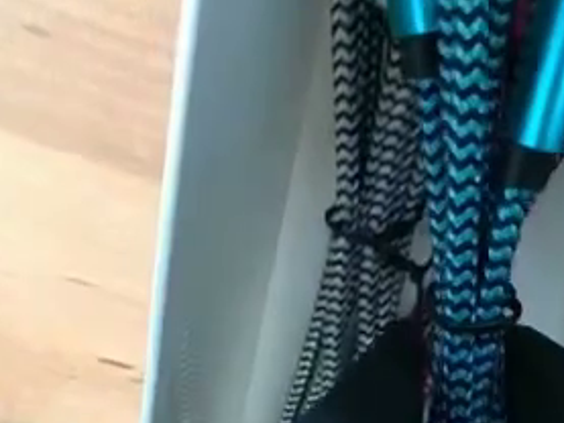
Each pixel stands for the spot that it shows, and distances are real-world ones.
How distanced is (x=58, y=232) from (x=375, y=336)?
7.0cm

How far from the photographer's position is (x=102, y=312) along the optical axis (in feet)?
0.51

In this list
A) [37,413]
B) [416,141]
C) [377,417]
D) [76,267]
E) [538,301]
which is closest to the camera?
[377,417]

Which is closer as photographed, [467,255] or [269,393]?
[467,255]

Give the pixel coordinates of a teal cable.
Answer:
(457, 165)

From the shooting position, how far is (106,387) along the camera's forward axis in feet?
0.54

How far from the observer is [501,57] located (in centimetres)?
8.5

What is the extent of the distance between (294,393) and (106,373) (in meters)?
0.05

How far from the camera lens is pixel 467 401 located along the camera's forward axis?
90 mm

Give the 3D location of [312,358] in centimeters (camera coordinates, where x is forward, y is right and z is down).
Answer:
(13.2, 0.7, 2.9)

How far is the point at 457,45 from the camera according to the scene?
0.276ft

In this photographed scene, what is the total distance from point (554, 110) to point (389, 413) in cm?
4.5

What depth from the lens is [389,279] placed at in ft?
0.39

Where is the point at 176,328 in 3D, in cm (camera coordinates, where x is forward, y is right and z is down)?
(8.7, -1.3, 1.5)

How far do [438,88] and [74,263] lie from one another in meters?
0.09

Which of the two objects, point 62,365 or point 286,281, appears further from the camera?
point 62,365

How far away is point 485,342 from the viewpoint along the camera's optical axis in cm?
9.0

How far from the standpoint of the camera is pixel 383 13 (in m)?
0.10

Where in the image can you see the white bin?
[229,165]
